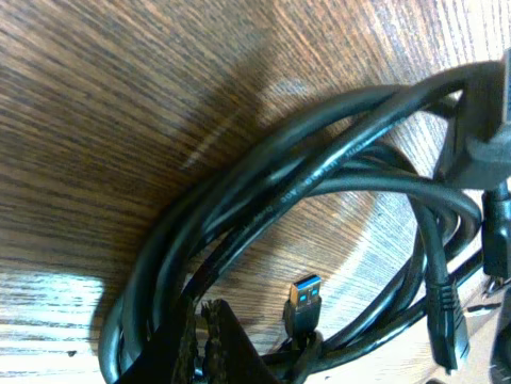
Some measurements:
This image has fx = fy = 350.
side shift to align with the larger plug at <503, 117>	Right by 6.4 centimeters.
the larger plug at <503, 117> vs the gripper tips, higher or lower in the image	Higher.
